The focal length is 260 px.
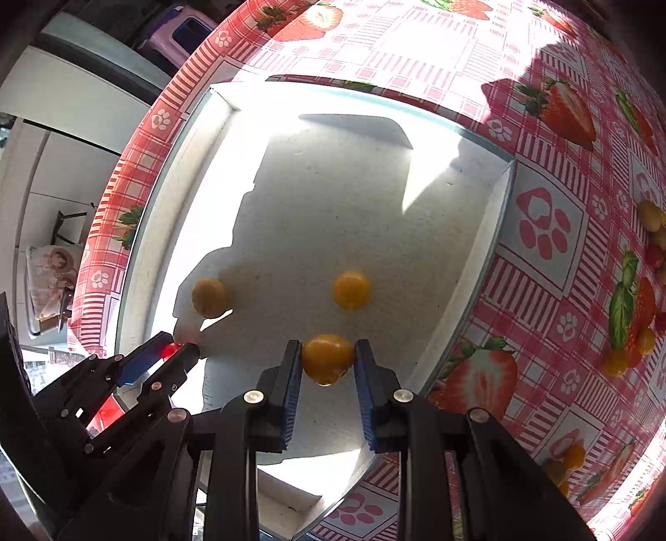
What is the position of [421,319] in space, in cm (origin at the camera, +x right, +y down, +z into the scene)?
(5.1, 1.9, 13.1)

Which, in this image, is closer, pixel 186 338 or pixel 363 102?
pixel 363 102

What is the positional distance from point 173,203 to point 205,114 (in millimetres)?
74

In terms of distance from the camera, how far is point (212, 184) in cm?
16.9

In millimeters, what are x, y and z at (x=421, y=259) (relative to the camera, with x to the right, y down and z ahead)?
(51, -13, 131)

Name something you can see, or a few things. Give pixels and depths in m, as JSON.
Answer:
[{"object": "yellow tomato", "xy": [327, 358], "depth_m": 0.110}, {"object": "white tray", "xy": [200, 125], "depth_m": 0.149}, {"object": "strawberry-print table", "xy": [541, 291], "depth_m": 0.113}]

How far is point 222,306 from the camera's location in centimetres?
14.7

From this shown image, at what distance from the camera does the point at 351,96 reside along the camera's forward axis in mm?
111

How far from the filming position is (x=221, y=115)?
6.34 inches

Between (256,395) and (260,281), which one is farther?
(260,281)

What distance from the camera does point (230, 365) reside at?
16.1 cm

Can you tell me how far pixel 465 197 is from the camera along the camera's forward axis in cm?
12.4

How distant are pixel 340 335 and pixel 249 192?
0.110m

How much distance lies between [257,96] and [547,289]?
22.6 centimetres

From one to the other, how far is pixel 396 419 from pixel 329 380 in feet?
0.145

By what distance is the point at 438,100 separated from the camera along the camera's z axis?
129 millimetres

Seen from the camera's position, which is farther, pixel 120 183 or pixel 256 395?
pixel 120 183

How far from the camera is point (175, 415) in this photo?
0.064 metres
